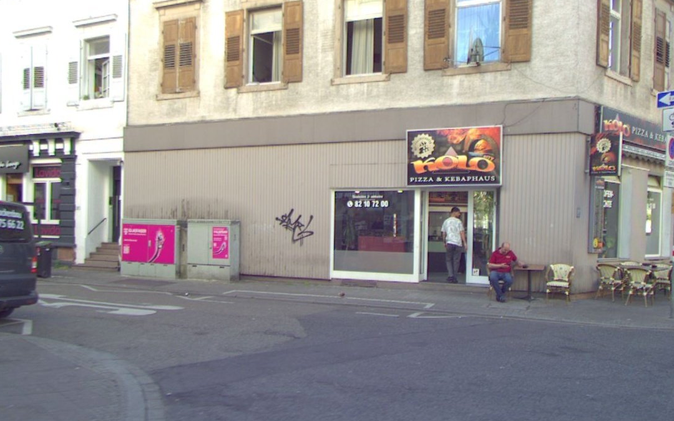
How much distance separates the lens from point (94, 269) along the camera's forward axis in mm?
18697

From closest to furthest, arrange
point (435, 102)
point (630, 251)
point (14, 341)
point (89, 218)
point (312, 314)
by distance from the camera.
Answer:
point (14, 341)
point (312, 314)
point (435, 102)
point (630, 251)
point (89, 218)

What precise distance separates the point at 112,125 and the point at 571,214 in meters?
13.4

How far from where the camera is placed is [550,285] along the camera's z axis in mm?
13833

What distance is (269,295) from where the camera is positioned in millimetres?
13922

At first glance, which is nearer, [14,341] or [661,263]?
[14,341]

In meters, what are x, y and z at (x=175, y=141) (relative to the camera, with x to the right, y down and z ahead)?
(-4.72, -1.91, 17.74)

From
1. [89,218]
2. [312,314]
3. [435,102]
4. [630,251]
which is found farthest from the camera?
[89,218]

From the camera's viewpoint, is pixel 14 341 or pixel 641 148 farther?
pixel 641 148

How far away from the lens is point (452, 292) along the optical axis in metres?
14.5

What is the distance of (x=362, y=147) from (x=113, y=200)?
944cm

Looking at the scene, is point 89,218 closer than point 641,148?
No

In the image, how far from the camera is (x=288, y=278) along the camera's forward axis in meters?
16.4

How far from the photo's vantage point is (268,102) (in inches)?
660

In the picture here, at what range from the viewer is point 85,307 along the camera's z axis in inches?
430

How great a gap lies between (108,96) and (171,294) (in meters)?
8.31

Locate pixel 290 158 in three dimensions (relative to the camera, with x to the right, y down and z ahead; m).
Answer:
(-1.25, -1.33, 16.38)

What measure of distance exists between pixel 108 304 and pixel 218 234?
5.43 meters

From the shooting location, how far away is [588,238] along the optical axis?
14.4 meters

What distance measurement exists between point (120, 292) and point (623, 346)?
32.8 ft

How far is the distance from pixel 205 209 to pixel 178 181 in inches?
47.8

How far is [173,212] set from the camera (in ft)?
58.3

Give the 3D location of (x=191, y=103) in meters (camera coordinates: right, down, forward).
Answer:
(-4.22, -2.96, 17.68)
